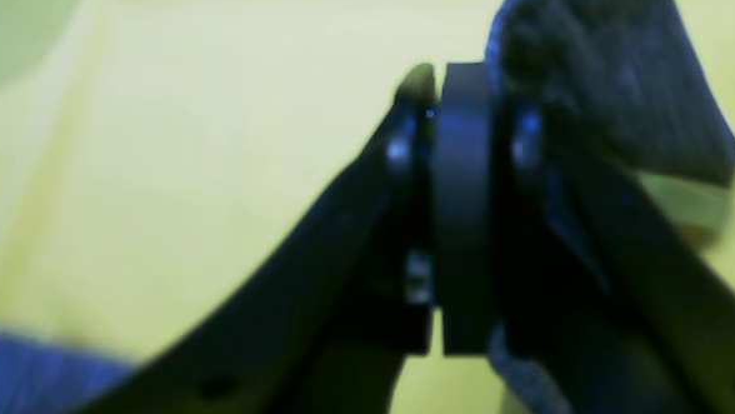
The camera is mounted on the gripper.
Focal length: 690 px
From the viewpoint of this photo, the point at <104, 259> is 11.0 inches away.
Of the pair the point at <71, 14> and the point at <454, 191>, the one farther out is the point at <71, 14>.
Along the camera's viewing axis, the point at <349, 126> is 9.4 inches out.
